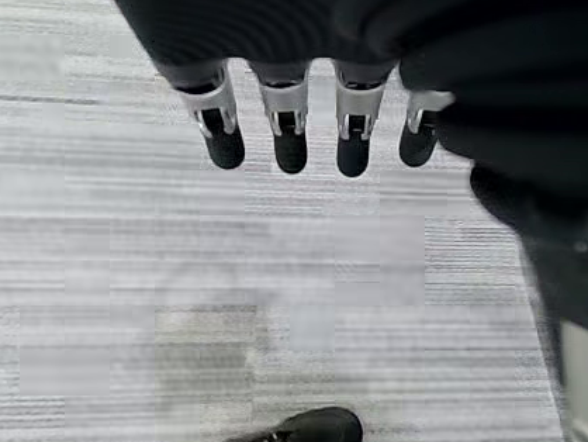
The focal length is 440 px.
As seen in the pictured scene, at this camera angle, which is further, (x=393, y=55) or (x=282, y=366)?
(x=282, y=366)

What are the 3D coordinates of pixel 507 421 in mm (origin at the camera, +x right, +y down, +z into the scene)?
(287, 271, 566)

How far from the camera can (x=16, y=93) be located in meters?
0.787

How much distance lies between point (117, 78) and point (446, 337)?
2.274ft

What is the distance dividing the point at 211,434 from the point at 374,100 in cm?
54.6

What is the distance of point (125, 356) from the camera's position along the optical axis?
0.610 metres

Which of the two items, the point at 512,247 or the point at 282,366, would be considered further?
the point at 512,247

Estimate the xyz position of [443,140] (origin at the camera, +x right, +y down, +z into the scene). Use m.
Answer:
(0.021, -0.012, 0.060)

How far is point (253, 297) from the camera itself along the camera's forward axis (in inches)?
25.16

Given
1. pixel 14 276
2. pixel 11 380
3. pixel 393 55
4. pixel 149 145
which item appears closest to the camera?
pixel 393 55

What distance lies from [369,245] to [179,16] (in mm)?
616

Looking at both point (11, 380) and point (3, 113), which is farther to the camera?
point (3, 113)

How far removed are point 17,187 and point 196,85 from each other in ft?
2.296

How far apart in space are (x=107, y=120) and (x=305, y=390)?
1.757 ft

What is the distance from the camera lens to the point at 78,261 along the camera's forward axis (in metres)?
0.661

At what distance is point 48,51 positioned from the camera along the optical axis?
82.9 centimetres

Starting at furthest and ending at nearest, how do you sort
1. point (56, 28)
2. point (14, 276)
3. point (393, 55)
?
1. point (56, 28)
2. point (14, 276)
3. point (393, 55)

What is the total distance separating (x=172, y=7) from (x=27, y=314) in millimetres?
675

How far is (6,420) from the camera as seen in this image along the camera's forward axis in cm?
58.1

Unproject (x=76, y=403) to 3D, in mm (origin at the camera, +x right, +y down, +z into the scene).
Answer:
(-270, 229, 588)

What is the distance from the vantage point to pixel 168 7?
0.067 meters

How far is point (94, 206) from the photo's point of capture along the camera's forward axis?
69.6 cm

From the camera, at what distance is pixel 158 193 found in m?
0.702
